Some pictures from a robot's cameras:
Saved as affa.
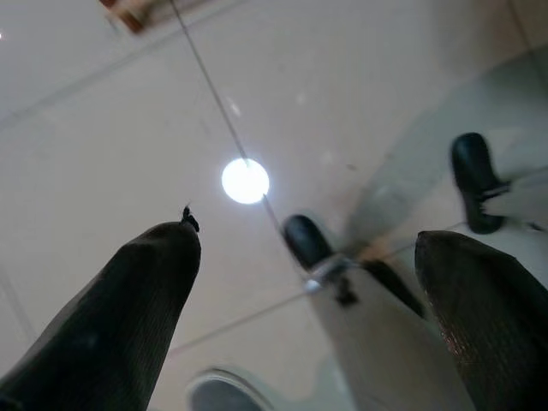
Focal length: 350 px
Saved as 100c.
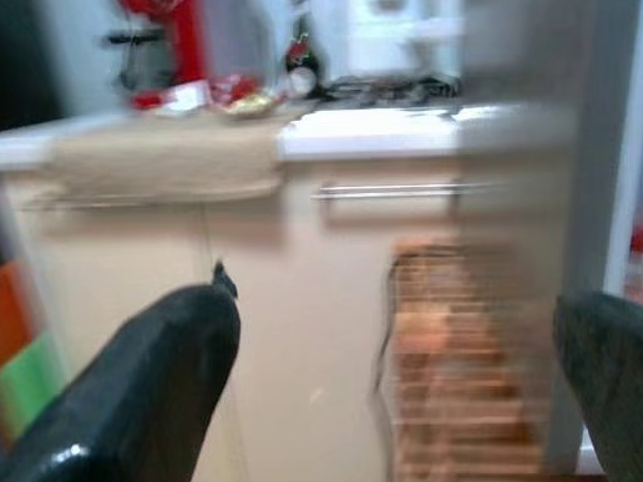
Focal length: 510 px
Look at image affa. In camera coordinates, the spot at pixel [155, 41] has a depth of 0.653 m.
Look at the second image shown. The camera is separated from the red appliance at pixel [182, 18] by 0.936 m.
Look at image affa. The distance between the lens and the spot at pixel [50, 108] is 0.684 m.
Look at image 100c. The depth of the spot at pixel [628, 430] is 0.073 m.
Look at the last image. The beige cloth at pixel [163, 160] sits 0.696 m from the camera.
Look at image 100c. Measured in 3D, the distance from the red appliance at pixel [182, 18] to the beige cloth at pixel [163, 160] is 0.384 m.
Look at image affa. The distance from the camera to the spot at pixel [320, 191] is 0.659 m.
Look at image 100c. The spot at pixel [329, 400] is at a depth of 0.825 m.
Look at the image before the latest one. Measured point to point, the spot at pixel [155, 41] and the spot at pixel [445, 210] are 0.637 m apart.
